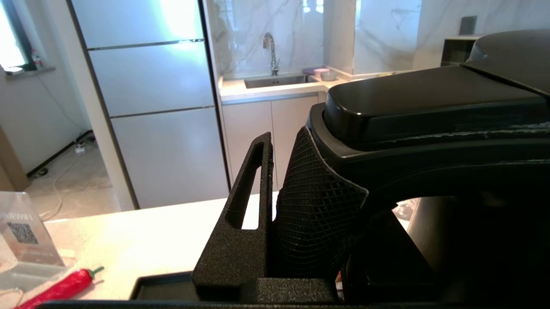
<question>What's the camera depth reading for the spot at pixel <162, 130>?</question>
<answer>about 1.75 m</answer>
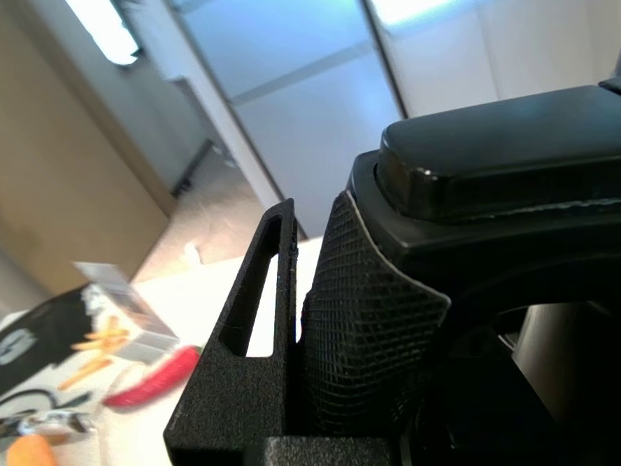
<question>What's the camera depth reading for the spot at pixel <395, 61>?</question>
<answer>about 1.71 m</answer>
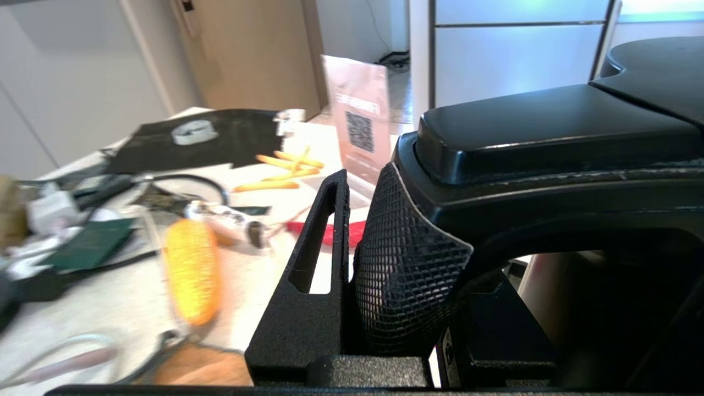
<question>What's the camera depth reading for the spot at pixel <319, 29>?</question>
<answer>about 2.83 m</answer>
